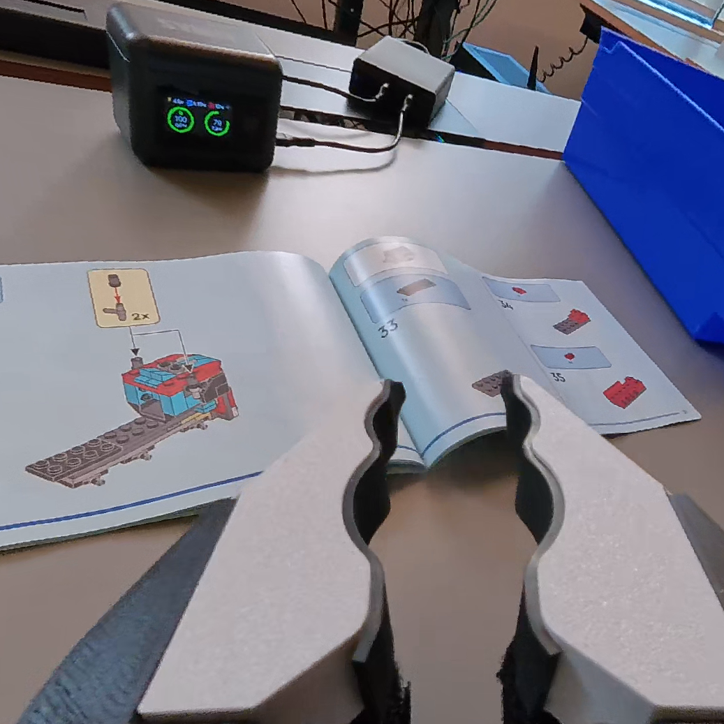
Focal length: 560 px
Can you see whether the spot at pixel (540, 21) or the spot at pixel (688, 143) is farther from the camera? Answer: spot at pixel (540, 21)
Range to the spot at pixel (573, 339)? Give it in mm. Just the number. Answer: 317
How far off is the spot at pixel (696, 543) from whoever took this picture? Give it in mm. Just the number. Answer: 74
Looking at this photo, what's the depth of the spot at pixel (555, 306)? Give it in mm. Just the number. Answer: 340
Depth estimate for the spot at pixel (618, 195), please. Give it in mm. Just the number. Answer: 448
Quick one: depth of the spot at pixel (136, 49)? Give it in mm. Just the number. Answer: 303
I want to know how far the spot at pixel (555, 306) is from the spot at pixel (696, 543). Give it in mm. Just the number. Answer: 281
